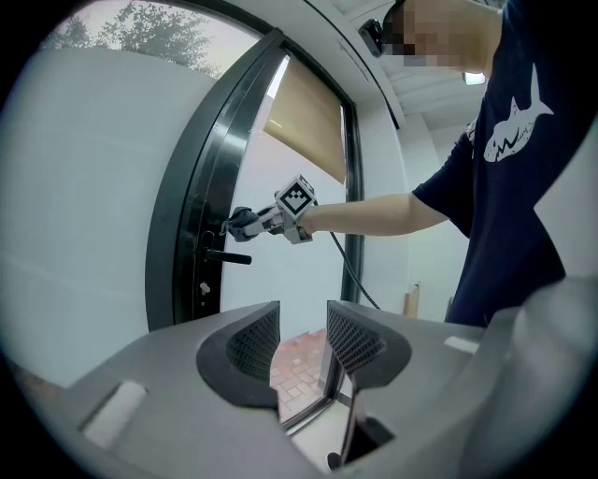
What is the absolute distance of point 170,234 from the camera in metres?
0.256

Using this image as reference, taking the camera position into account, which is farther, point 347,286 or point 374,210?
point 347,286

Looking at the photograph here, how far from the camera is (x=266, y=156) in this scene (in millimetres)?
494

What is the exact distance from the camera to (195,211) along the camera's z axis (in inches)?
11.91

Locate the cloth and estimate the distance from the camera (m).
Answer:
(240,224), 0.324 m

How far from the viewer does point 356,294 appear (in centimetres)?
89.3

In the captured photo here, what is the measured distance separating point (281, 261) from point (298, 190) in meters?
0.321

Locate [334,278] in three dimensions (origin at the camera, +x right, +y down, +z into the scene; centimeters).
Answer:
(19.3, 23.9, 79.5)

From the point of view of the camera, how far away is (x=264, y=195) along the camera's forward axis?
19.29 inches

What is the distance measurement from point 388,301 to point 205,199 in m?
1.080

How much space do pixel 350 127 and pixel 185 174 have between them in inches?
54.25

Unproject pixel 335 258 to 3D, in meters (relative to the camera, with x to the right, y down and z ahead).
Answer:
(0.206, 0.125, 0.812)

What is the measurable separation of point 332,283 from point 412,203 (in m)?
0.621

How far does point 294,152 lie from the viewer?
592 mm

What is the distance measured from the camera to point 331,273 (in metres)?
0.772

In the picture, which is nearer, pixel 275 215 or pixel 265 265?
pixel 275 215

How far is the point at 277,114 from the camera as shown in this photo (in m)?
0.510

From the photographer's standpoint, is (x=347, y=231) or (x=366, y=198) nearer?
(x=347, y=231)
